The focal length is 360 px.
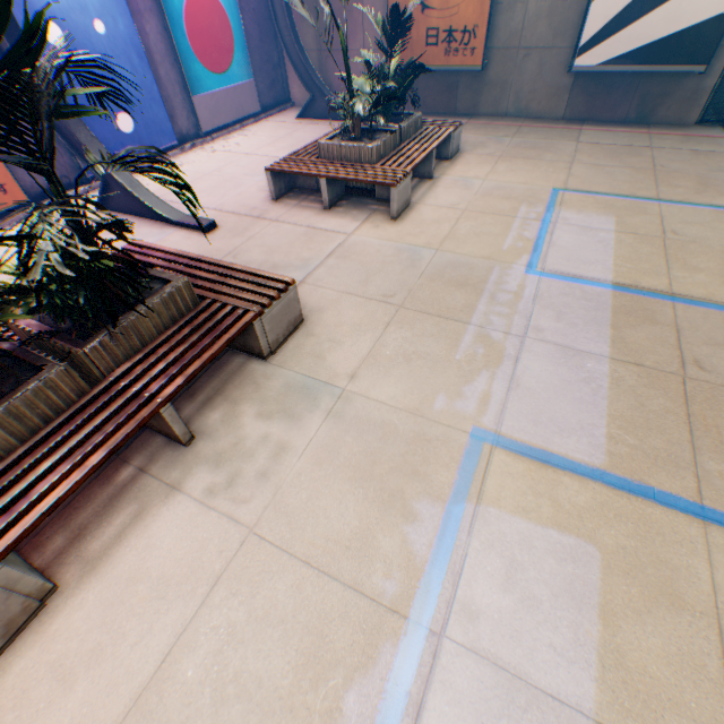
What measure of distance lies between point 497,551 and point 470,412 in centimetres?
121

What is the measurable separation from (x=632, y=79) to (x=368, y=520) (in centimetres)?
1218

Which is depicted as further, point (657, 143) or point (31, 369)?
point (657, 143)

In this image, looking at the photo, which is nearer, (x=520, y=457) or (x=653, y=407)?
(x=520, y=457)

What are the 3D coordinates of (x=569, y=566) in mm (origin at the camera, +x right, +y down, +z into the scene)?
(1419, 1396, 2475)

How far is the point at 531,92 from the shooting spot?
32.5 ft

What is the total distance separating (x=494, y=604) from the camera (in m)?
2.35

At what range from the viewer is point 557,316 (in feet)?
14.1

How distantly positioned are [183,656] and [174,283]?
300 centimetres

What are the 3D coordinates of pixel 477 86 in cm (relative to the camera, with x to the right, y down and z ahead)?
(331, -787, 1034)

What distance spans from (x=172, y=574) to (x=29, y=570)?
0.89m

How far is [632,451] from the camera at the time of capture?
3035 millimetres

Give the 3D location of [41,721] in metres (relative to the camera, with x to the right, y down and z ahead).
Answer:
(-1.84, 2.06, 2.07)

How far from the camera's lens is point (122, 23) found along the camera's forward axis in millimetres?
7684

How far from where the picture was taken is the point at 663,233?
549 centimetres

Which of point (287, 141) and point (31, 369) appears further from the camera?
point (287, 141)

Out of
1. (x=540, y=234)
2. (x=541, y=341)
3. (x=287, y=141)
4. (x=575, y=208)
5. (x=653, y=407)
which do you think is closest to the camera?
(x=653, y=407)

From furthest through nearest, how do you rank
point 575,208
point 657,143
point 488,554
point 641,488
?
1. point 657,143
2. point 575,208
3. point 641,488
4. point 488,554

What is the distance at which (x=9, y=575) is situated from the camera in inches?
87.7

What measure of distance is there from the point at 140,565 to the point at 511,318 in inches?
168

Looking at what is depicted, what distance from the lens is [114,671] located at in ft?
7.26

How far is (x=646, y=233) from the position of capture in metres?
5.52

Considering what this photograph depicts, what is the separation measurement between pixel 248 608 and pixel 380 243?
4952mm
